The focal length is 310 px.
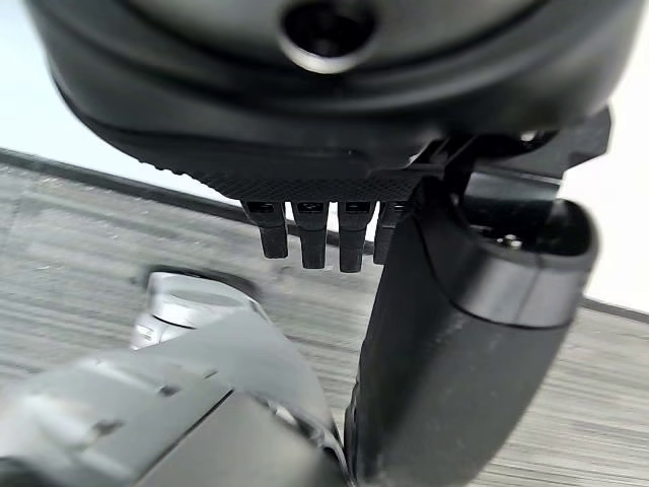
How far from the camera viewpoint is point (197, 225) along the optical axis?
56.0 cm

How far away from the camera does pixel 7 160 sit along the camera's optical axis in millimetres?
514

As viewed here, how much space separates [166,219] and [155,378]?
518mm

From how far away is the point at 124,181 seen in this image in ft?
1.741

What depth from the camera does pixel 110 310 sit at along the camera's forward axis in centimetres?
53.1

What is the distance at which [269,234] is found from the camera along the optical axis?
0.513ft

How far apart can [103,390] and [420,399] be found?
0.096 meters

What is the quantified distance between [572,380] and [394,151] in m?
0.909

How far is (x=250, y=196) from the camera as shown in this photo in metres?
0.091

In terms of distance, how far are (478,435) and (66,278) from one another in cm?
67.5

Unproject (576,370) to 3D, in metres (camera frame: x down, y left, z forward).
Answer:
(0.272, -0.559, 0.721)

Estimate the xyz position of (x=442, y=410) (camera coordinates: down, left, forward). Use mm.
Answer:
(33, -22, 66)

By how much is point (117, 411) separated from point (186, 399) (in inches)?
0.75

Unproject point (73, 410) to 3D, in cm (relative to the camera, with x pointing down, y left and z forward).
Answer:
(4.2, 7.3, 8.3)

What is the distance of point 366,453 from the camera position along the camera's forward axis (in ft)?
0.267

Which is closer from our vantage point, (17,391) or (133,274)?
(17,391)

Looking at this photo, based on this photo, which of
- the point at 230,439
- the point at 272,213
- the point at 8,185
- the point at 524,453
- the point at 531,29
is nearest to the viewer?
the point at 531,29

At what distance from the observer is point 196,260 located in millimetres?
554

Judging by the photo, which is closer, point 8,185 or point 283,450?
point 283,450

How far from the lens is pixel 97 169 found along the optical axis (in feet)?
1.699

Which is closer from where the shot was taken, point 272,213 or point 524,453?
point 272,213

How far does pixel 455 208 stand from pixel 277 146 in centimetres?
3.4

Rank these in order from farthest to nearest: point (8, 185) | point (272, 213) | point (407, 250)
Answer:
1. point (8, 185)
2. point (272, 213)
3. point (407, 250)
